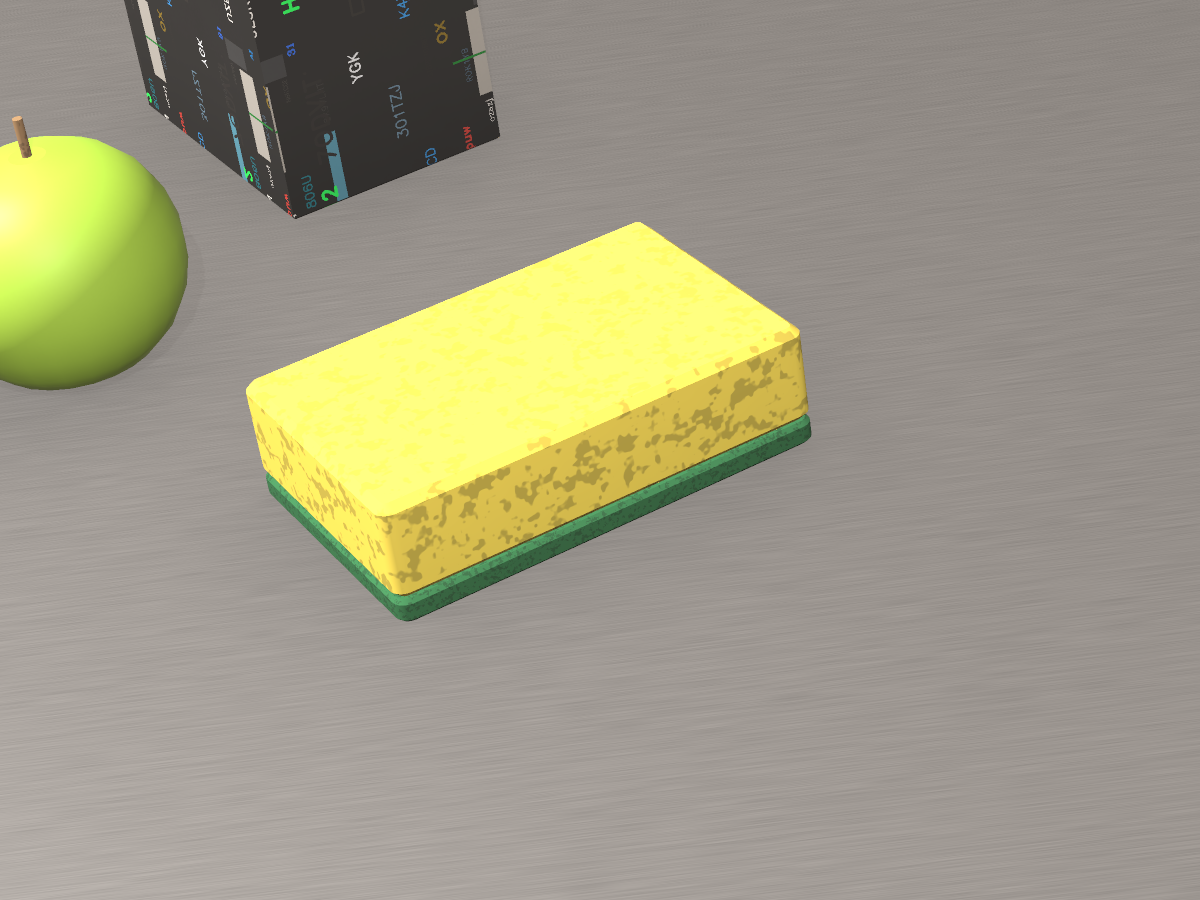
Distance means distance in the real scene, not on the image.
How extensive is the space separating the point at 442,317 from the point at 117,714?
124mm

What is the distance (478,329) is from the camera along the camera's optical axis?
0.694 meters

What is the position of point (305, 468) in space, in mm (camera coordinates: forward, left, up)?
(670, 65, -4)

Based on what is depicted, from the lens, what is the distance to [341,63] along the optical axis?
80.4 cm

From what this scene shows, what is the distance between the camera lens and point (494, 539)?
0.655 meters

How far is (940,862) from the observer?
566mm

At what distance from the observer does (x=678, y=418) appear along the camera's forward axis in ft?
2.191

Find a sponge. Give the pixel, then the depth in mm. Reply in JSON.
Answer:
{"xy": [528, 417], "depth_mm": 659}

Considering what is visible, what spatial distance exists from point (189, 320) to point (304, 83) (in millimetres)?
73

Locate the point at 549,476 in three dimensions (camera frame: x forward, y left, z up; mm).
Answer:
(656, 11, -6)

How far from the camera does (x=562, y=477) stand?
2.157 ft

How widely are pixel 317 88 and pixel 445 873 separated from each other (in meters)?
0.286

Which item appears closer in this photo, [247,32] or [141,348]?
[141,348]

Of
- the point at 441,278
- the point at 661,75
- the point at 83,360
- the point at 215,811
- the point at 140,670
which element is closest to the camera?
the point at 215,811

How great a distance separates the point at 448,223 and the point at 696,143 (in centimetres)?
7.3

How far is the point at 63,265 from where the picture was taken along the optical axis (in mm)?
719

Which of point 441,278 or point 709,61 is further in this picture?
point 709,61

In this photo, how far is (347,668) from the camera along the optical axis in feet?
2.109
